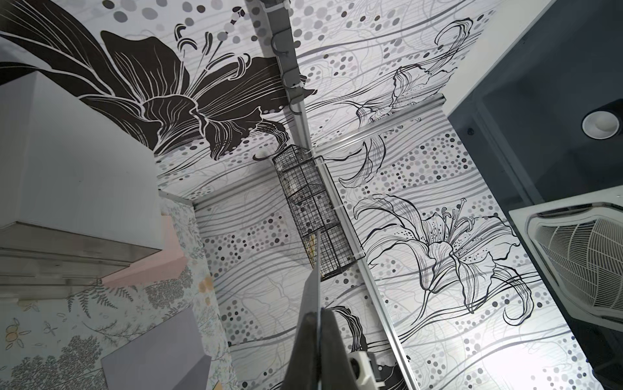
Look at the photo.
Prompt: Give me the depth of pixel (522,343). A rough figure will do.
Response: 632 mm

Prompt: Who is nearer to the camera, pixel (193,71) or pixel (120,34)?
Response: Pixel (120,34)

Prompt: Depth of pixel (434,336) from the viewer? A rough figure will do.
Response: 654 mm

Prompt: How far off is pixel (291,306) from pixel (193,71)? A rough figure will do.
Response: 639 mm

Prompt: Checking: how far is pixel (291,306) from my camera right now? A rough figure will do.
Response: 703 mm

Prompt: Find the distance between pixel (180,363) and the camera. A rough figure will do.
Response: 440 mm

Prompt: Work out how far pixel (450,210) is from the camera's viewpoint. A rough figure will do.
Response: 726 mm

